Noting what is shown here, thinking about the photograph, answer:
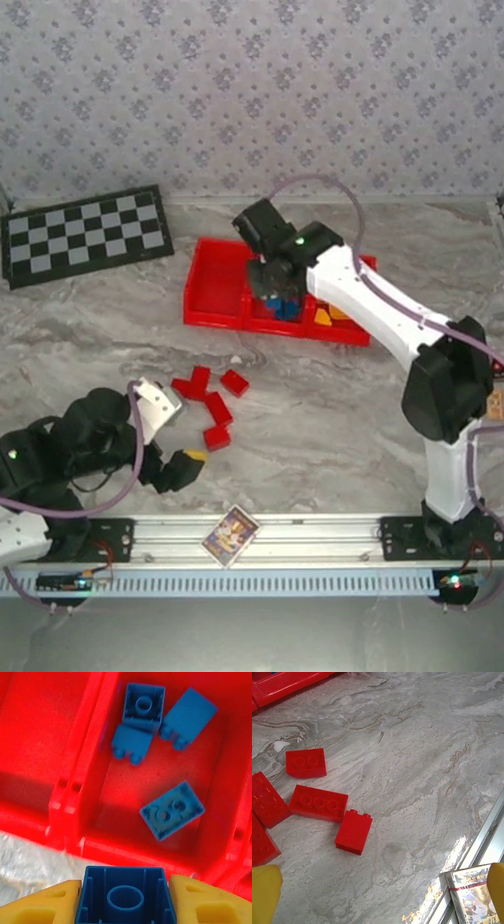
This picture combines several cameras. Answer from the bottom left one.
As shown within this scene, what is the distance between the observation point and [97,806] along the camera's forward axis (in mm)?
249

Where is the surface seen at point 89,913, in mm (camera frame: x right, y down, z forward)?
(-12, 37, 83)

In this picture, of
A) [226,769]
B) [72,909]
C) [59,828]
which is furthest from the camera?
[226,769]

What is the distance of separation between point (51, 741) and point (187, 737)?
130 mm

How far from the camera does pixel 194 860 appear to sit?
0.221 meters

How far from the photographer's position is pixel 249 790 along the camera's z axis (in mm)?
174

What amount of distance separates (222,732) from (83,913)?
8.92 inches

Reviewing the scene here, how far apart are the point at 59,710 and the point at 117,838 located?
139 mm

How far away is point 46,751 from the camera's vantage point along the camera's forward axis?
10.06 inches

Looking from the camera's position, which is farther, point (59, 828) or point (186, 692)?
point (186, 692)

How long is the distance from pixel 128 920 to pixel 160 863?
0.127m

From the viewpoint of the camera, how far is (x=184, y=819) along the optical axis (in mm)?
229

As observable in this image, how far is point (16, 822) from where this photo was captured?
21.3cm

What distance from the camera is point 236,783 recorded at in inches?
7.47

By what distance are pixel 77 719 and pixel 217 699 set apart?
0.414 feet

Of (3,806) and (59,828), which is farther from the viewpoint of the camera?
(3,806)

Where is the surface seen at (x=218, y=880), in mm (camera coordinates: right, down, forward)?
(68, 61, 192)

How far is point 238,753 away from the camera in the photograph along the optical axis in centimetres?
20.4

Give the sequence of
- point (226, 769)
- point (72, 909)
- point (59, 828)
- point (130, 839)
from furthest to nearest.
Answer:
point (130, 839) > point (226, 769) > point (59, 828) > point (72, 909)

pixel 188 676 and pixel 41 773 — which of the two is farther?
pixel 41 773

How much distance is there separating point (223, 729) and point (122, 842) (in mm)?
145

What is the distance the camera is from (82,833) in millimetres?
211

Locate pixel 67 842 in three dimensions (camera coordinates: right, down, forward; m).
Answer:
(-0.046, 0.036, 0.208)
